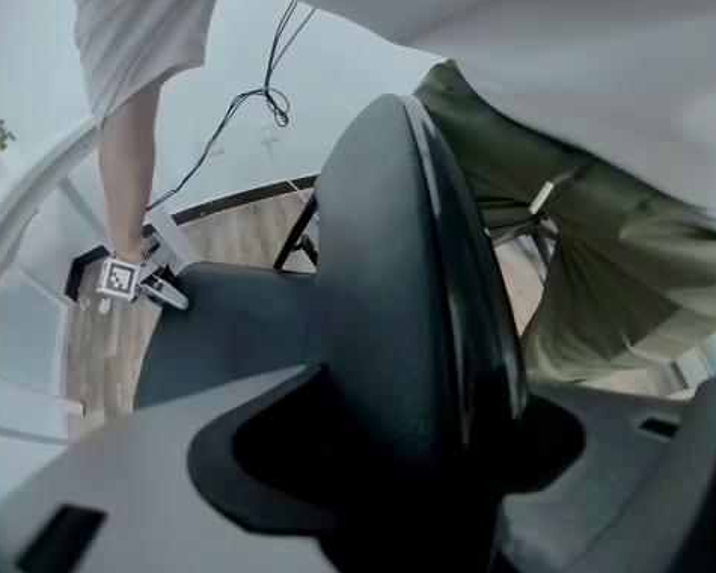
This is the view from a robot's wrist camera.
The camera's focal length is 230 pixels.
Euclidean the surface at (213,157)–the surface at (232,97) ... 29.5 centimeters
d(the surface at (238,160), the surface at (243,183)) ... 13.2 centimeters
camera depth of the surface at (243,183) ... 109.1 centimeters
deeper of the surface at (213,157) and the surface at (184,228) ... the surface at (184,228)
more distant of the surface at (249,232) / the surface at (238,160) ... the surface at (249,232)
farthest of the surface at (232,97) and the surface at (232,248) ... the surface at (232,248)
